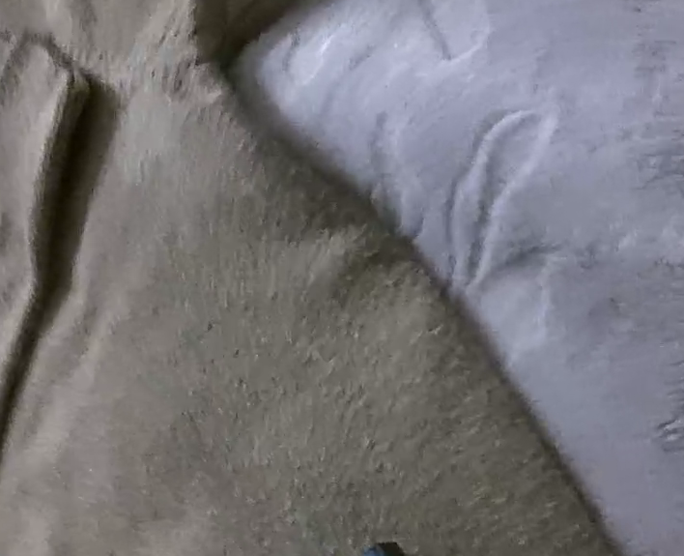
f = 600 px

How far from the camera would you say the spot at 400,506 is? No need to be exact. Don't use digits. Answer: Twelve centimetres.
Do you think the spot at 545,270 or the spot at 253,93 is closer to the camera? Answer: The spot at 545,270.
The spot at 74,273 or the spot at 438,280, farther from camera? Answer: The spot at 74,273.
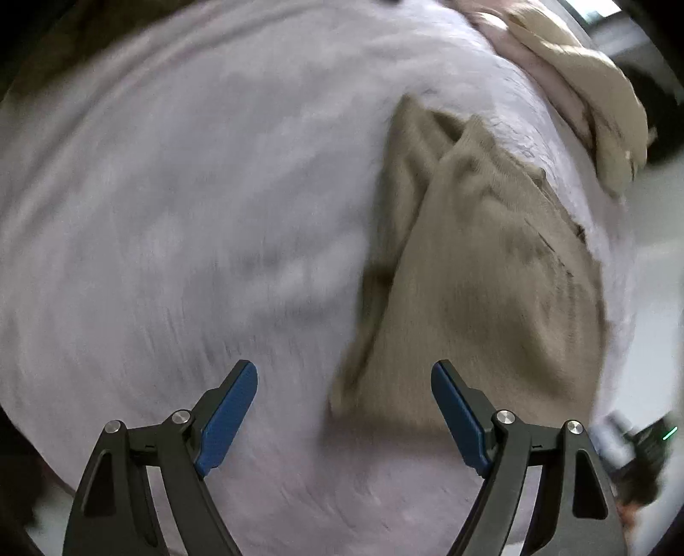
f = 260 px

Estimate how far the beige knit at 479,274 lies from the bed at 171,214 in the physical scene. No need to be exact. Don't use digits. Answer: Twenty-one centimetres.
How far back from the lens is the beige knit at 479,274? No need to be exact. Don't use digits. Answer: Seventeen centimetres.
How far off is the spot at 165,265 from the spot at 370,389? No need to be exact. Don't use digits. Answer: Fourteen centimetres.
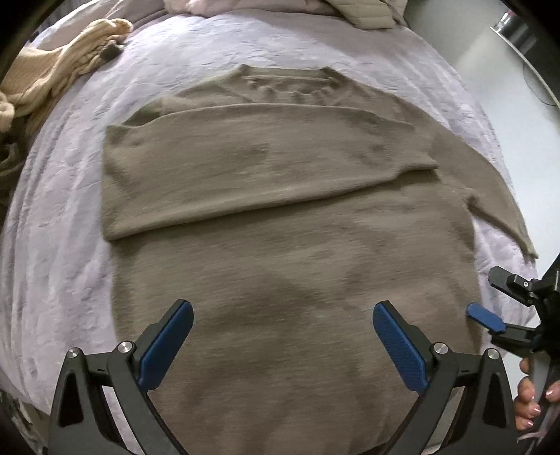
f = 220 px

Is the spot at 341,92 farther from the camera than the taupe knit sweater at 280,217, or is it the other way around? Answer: The spot at 341,92.
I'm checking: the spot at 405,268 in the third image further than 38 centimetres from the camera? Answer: No.
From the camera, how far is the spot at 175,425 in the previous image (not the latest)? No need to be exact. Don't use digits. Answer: Six centimetres.
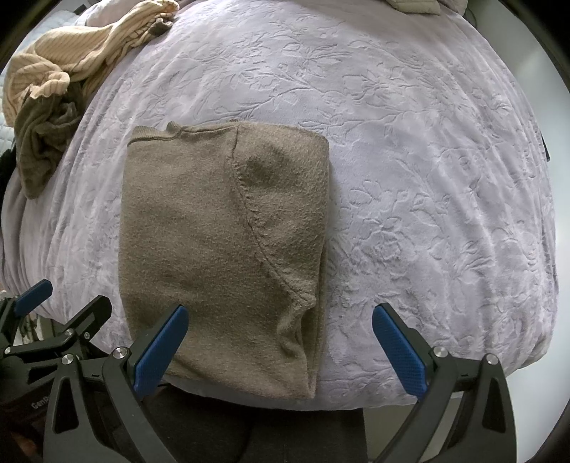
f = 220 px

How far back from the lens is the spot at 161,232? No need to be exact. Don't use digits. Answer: Nineteen centimetres.
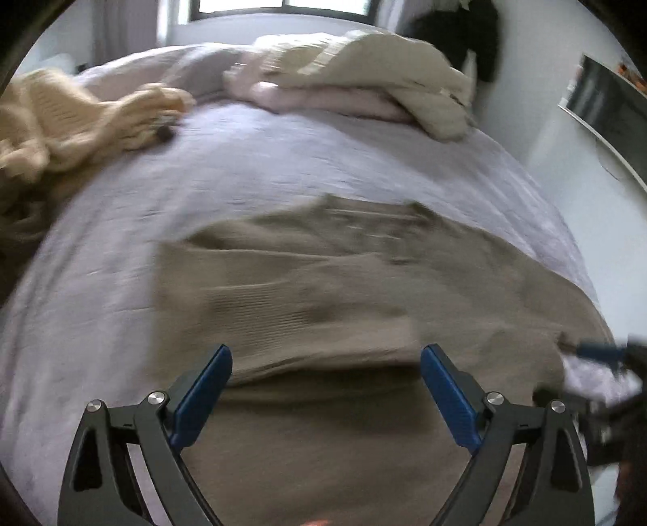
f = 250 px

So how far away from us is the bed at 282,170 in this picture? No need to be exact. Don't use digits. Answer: Thirty-two centimetres.
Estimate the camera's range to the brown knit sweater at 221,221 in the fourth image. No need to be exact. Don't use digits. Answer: Nineteen centimetres.
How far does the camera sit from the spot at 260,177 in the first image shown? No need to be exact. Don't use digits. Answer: Fourteen centimetres.
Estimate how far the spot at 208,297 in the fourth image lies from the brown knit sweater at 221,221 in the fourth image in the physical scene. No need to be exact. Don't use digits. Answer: Seven centimetres.
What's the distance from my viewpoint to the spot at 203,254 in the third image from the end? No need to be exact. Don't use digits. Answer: Sixteen centimetres.
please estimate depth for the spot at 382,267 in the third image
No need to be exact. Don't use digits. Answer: Eighteen centimetres.
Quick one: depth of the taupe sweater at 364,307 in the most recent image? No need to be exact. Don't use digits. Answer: Twenty-two centimetres.
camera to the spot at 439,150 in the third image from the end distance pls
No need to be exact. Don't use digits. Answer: Twenty-two centimetres.
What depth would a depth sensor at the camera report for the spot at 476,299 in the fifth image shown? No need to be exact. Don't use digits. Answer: Twenty-four centimetres.
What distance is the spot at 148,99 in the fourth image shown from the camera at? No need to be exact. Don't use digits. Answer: Twenty-six centimetres.
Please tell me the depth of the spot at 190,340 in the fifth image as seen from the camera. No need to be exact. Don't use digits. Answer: Seventeen centimetres.
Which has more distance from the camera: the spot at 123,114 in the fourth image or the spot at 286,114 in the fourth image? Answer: The spot at 123,114 in the fourth image.
